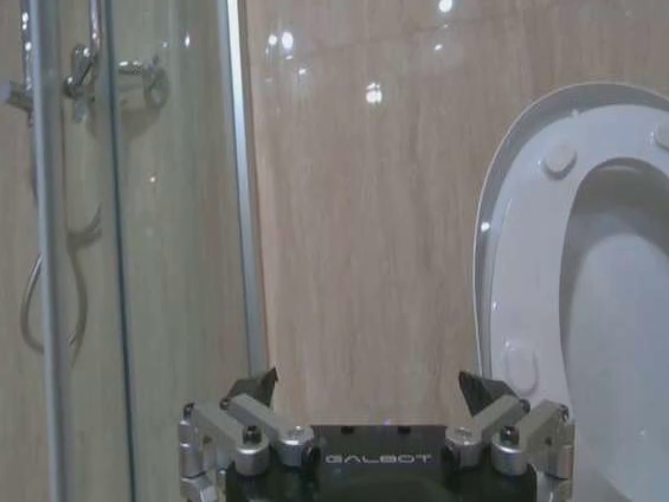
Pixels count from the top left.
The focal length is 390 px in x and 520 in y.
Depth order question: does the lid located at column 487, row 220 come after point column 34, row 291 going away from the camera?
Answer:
no
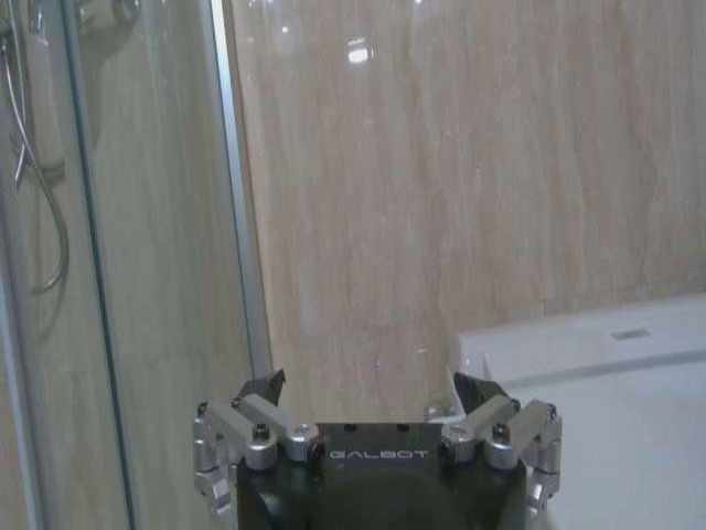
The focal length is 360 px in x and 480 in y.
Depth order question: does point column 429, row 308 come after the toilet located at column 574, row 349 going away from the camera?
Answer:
yes
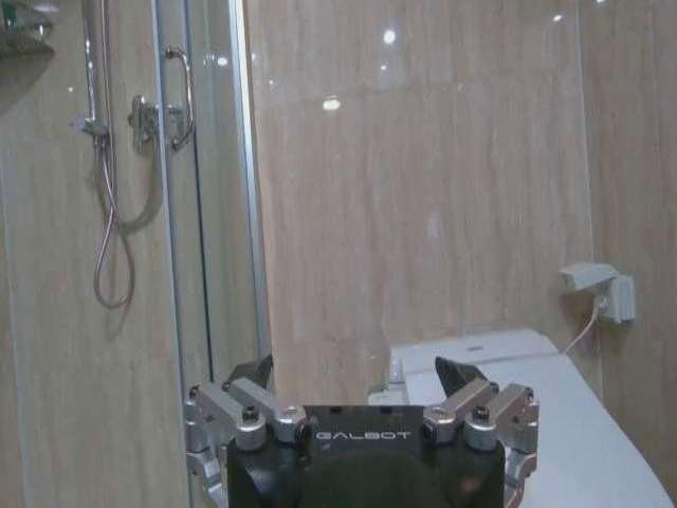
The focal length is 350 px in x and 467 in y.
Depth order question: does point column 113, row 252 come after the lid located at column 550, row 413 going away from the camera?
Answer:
yes
